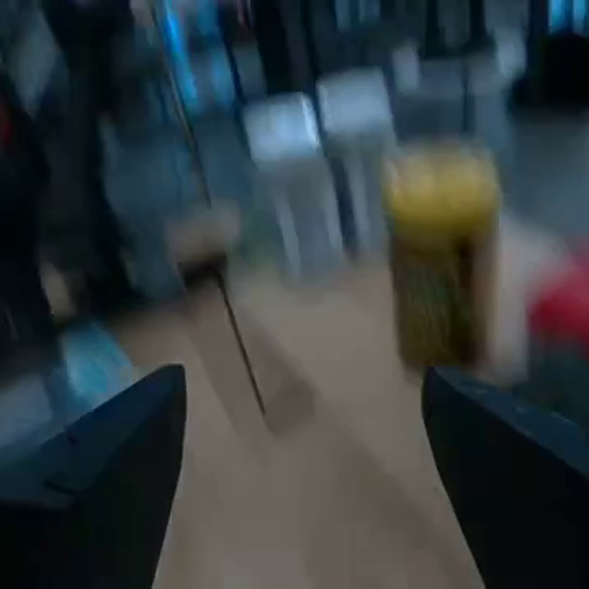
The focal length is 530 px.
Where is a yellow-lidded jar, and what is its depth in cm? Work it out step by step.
Position in the image: (440, 177)
Opposite edges: (391, 255), (490, 255)
Apparent span = 490 - 391 = 99 px
True span ≈ 4.5 cm
Depth = focal length * true span / apparent span = 530 * 4.5 / 99 = 24.1 cm
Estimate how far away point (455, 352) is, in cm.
26.2
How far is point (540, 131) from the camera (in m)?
2.59
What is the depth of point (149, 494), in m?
0.08
